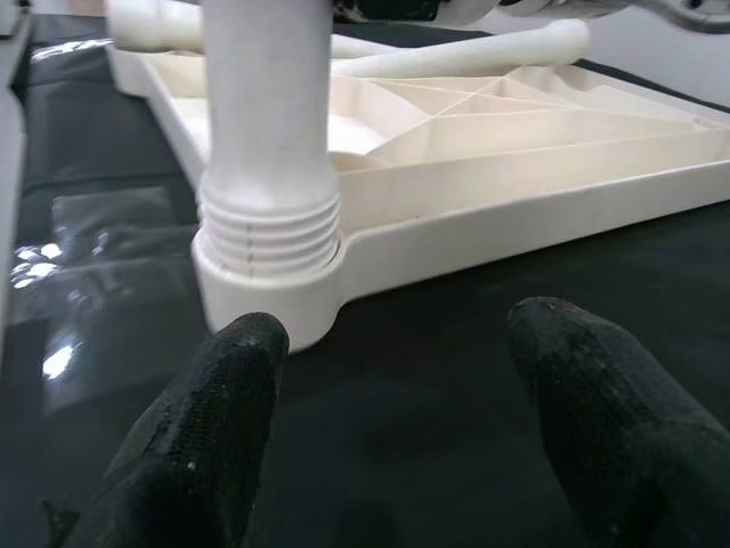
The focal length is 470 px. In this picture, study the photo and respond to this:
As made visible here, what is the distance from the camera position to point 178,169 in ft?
1.058

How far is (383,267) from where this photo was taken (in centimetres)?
21.3

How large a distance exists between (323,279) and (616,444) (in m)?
0.124

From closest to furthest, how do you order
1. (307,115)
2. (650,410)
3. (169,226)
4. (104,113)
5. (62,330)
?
(650,410) → (307,115) → (62,330) → (169,226) → (104,113)

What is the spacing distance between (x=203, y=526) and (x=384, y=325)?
0.157 meters

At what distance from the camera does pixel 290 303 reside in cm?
17.2

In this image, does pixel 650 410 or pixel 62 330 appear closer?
pixel 650 410

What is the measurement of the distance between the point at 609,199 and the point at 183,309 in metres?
0.246

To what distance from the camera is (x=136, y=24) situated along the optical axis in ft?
1.186

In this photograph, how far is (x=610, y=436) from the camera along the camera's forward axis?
2.52 inches

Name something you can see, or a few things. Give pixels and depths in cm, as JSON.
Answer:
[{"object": "round corner socket", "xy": [267, 287], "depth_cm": 16.5}]

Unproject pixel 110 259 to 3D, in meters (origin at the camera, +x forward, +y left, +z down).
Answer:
(0.238, 0.133, -0.009)

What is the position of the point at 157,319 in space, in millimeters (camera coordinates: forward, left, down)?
(207, 94, 19)

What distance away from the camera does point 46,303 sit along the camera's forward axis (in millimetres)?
208

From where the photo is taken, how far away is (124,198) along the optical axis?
28.8 cm

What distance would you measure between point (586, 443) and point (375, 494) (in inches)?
3.94

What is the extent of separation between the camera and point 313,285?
0.172 metres

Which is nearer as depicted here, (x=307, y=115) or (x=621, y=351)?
(x=621, y=351)
